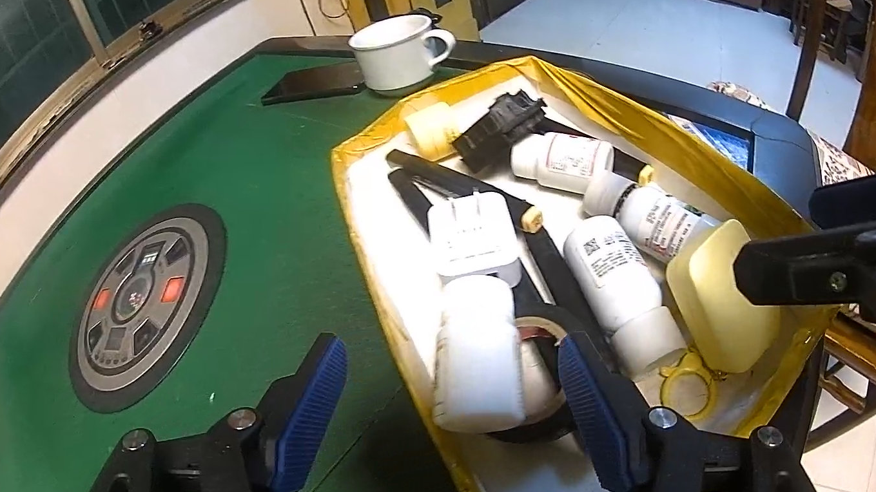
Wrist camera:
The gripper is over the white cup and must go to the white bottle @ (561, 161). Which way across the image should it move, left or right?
Right
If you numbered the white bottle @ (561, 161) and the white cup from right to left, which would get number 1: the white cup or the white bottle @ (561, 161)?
The white bottle
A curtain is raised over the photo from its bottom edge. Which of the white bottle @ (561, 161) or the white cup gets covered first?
The white bottle
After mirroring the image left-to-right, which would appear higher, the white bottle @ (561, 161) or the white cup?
The white cup
